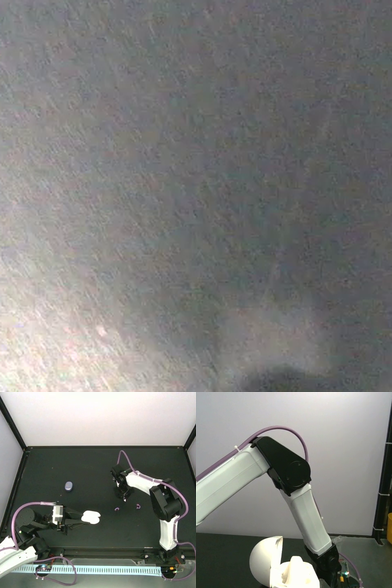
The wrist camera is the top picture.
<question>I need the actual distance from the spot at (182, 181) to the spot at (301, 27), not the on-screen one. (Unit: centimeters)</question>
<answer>3.1 centimeters.</answer>
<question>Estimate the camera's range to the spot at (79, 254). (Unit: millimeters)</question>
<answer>104 millimeters.</answer>
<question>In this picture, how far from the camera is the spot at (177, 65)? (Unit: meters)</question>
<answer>0.094 meters.</answer>
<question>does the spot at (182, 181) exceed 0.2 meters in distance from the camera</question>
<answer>No.</answer>
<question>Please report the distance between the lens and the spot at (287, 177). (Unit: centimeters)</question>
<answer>9.9 centimeters.</answer>
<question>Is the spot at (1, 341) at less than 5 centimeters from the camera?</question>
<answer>No.</answer>
